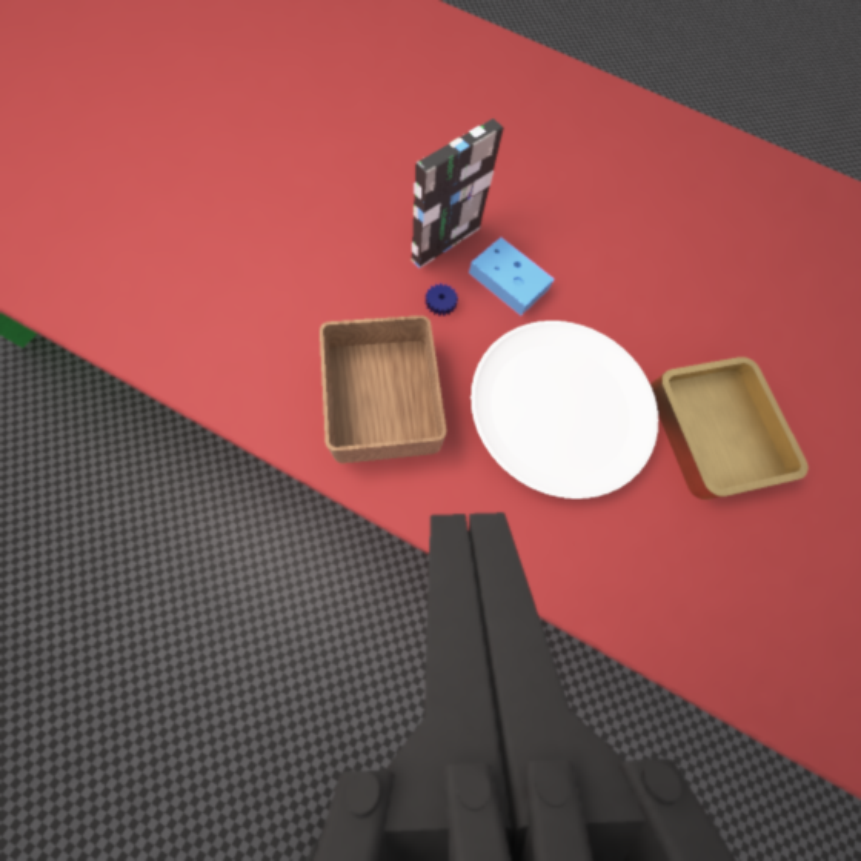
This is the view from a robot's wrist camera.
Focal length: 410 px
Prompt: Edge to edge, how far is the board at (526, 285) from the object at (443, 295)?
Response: ~2.8 cm

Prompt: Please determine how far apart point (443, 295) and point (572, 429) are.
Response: ~15.9 cm

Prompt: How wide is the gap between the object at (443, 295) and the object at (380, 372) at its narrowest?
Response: ~2.8 cm

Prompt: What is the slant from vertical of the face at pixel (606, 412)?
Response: ~90°

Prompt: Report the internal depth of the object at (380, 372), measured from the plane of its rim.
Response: ~3.3 cm

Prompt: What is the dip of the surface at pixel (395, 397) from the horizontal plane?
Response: ~0°

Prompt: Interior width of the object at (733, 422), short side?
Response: ~7.9 cm

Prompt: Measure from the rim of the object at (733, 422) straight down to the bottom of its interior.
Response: ~1.3 cm

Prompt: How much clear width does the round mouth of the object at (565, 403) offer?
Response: ~14.6 cm

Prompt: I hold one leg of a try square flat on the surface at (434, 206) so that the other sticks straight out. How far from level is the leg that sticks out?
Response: ~0°

